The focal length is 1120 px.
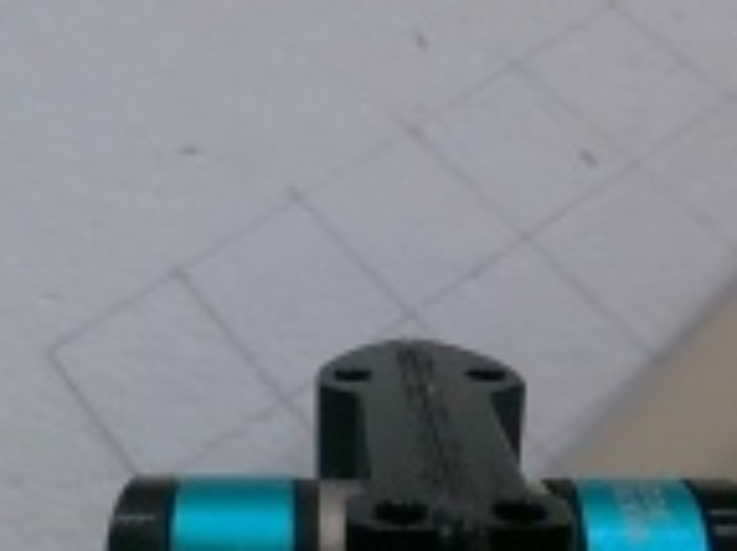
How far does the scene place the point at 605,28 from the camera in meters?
0.173

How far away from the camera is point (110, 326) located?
142 mm

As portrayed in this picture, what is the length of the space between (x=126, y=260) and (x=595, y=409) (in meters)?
0.063

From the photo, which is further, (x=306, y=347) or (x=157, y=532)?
(x=306, y=347)

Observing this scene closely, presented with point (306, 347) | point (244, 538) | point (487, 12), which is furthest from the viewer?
point (487, 12)

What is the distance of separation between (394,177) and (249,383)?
0.037m

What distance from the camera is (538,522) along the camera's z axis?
7.1 centimetres

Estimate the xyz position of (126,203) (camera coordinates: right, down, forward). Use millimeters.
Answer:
(-33, -10, 153)

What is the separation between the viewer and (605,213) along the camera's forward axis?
0.153m

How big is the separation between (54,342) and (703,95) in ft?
0.318

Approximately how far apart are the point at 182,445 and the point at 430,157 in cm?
5.4

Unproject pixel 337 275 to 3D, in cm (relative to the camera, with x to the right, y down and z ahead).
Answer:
(-0.4, 0.0, 14.7)

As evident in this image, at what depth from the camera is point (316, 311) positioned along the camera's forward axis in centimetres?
14.3

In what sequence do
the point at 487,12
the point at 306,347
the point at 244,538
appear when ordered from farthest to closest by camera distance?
1. the point at 487,12
2. the point at 306,347
3. the point at 244,538

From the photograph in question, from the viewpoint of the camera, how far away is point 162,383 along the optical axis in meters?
0.137

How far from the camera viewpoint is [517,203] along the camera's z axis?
15.4 centimetres

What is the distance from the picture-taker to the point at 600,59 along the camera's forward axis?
16.9 centimetres

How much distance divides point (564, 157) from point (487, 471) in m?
0.088

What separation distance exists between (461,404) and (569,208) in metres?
0.071

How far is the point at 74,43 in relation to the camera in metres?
0.170

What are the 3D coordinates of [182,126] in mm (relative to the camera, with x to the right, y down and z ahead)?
(-27, -21, 161)
